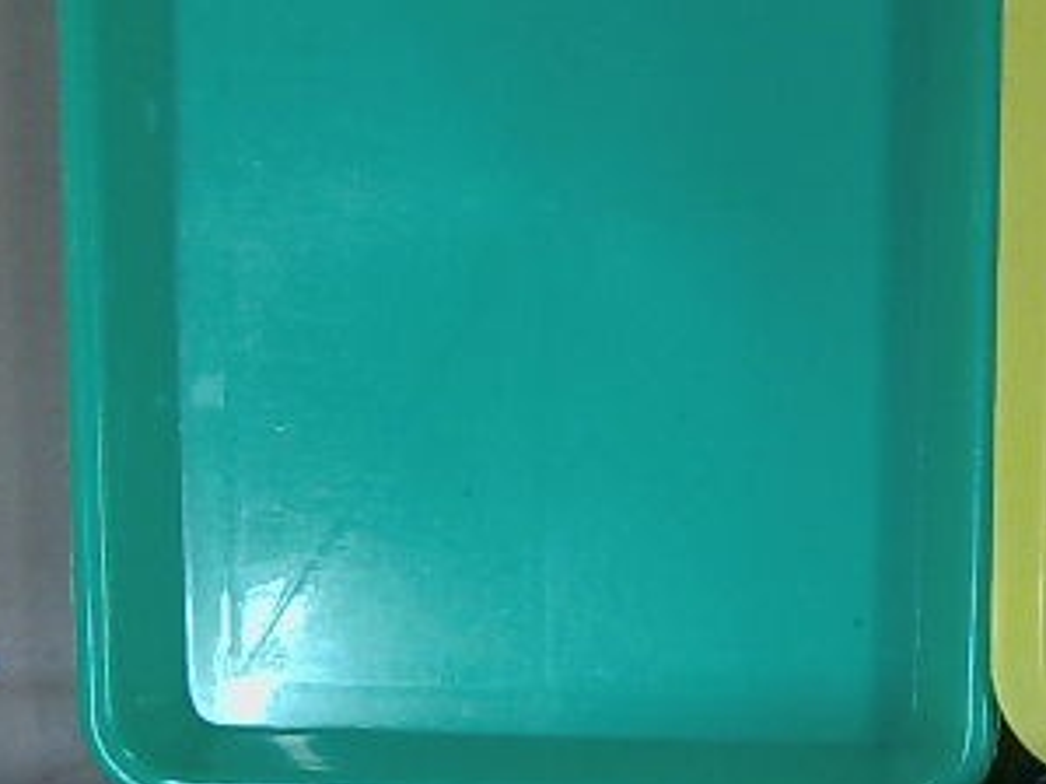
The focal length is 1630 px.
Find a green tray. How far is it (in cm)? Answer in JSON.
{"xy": [536, 148], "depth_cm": 44.8}
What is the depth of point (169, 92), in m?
0.45
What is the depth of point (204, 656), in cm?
46.7
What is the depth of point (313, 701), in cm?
46.9
